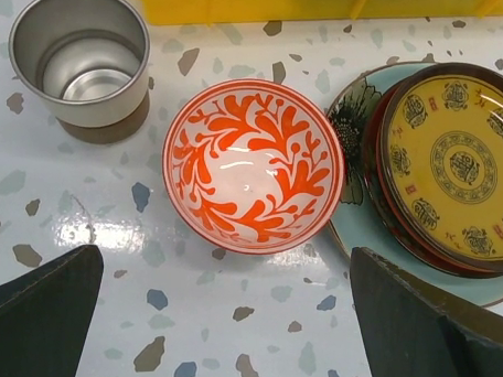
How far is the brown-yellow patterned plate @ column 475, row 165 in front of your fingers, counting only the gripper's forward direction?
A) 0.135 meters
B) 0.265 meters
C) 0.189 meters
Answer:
A
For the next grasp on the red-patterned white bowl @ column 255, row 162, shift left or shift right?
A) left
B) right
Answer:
B
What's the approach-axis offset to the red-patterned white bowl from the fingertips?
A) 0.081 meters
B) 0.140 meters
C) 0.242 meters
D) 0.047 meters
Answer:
B
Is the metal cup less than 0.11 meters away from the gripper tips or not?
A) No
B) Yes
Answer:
A
